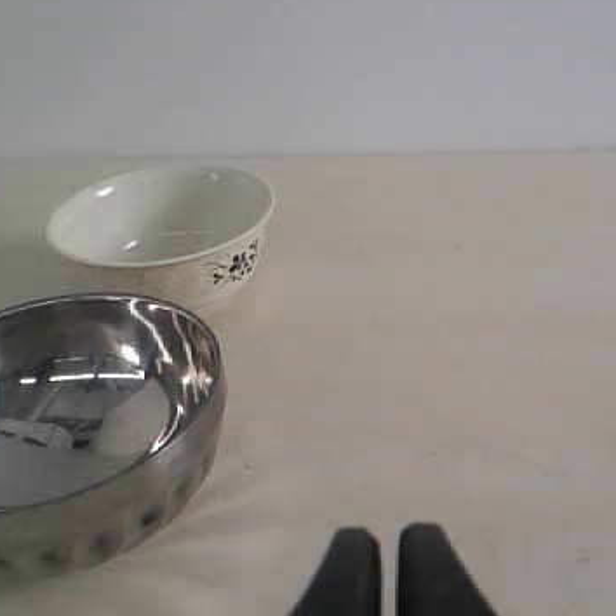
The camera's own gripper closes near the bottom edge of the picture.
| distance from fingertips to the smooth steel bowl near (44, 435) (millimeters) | 285 |
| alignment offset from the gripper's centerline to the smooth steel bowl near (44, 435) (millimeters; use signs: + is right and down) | [-144, 86] |
